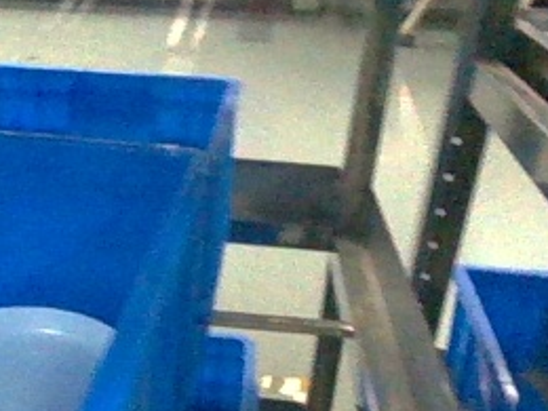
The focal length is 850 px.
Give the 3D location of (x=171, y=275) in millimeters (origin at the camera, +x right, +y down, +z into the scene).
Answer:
(-55, 38, 451)

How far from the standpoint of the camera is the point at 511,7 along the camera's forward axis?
958mm

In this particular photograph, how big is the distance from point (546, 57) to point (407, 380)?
378mm

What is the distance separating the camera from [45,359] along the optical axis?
626mm

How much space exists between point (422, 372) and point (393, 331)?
0.283ft

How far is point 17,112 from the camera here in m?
1.091

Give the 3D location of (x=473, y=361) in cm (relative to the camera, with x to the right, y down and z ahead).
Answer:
(27.3, 22.0, 121.3)

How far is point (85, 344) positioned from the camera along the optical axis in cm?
63.9

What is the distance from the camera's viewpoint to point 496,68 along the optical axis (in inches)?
37.64

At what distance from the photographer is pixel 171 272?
1.480 feet

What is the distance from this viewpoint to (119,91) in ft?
3.644

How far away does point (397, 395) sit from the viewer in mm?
683

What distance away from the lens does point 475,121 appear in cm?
102.1

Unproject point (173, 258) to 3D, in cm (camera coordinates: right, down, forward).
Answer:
(-5.6, 2.9, 46.3)
